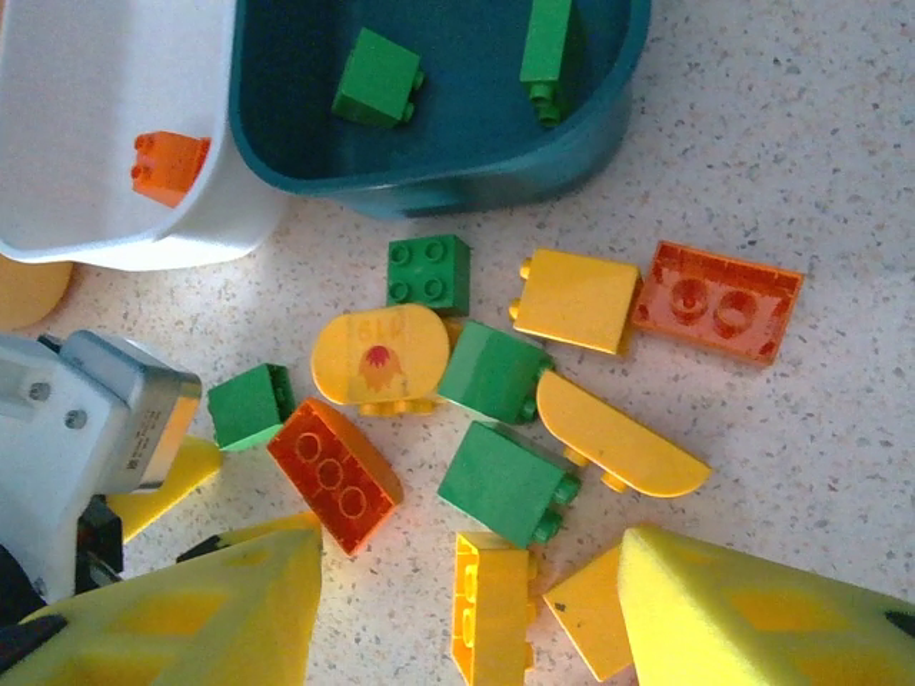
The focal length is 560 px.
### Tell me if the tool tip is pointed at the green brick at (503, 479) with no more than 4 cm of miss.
no

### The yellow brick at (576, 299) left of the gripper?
no

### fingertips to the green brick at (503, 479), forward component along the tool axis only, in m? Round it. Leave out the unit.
0.09

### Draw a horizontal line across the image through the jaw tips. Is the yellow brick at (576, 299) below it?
no

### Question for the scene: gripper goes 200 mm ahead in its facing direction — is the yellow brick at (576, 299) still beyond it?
no

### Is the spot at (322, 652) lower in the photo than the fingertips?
yes

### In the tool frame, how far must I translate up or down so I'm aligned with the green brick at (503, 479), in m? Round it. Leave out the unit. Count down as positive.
0.06

